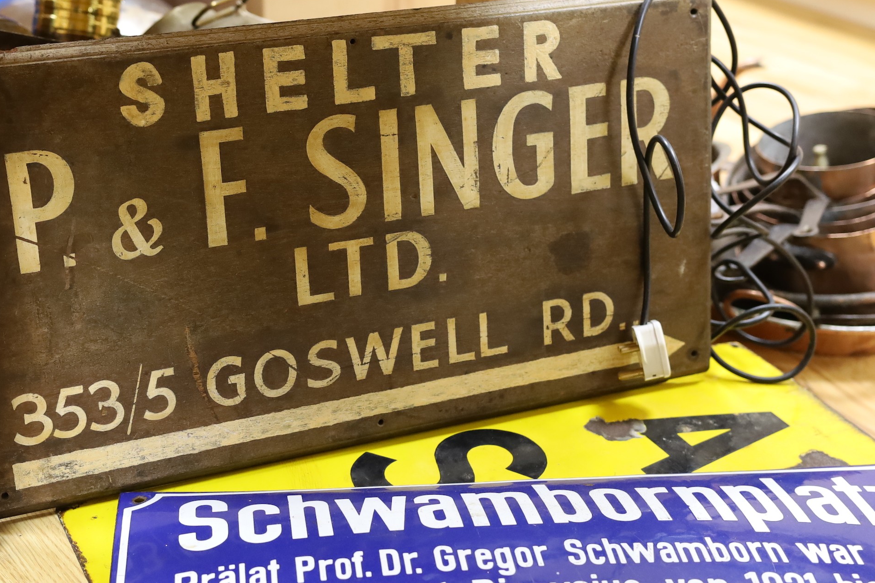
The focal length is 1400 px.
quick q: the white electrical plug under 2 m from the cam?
yes
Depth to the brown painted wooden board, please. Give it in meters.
1.18
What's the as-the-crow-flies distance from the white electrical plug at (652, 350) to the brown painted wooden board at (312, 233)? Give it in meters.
0.35
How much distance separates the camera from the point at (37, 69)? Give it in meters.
1.08
